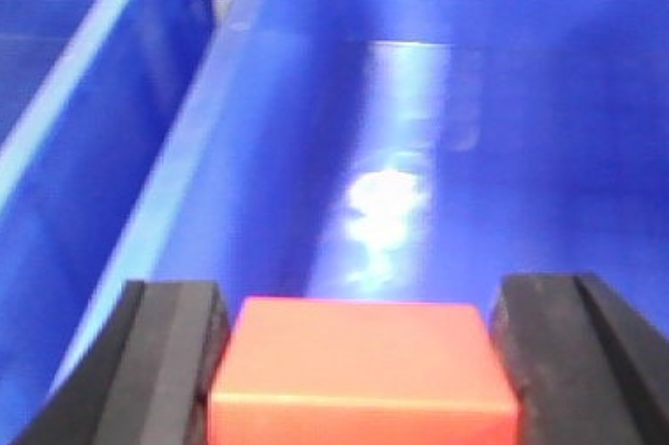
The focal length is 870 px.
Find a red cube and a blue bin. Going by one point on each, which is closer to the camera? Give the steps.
Red cube: pixel (361, 419), depth ≈ 9.0 cm
Blue bin: pixel (0, 27), depth ≈ 73.4 cm
Depths: 9.0 < 73.4
Answer: red cube
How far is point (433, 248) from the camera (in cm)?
55.4
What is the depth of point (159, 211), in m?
0.371
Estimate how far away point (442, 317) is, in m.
0.112
